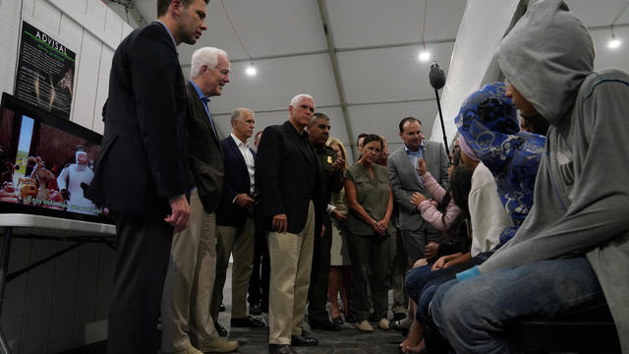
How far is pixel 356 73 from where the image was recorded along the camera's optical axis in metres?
6.94

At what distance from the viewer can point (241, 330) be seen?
2.76 m

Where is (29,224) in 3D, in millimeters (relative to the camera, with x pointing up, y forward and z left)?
(-158, 1328, 944)

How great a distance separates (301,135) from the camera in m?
2.64

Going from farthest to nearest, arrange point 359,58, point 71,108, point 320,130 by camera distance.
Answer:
1. point 359,58
2. point 320,130
3. point 71,108

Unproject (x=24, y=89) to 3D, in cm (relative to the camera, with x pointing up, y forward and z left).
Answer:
(42, 195, 142)

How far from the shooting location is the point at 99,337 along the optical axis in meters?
2.38

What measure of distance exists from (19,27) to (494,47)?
3782mm

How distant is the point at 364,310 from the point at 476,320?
88.5 inches

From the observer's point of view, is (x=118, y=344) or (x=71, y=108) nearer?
(x=118, y=344)

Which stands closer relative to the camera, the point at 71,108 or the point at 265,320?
the point at 71,108

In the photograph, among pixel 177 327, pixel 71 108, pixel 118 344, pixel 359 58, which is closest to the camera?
pixel 118 344

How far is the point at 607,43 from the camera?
17.2 ft

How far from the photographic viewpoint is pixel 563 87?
0.84 m

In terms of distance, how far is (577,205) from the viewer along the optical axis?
2.57 ft

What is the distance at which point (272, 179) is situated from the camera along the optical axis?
229cm

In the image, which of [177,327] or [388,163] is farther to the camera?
[388,163]

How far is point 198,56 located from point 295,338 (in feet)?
5.68

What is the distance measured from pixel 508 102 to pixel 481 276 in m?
0.59

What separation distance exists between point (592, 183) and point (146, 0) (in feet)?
21.2

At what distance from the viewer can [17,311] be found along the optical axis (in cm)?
186

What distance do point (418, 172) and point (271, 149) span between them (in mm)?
1449

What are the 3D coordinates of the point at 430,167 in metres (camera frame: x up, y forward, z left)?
(0.08, 3.32, -0.97)
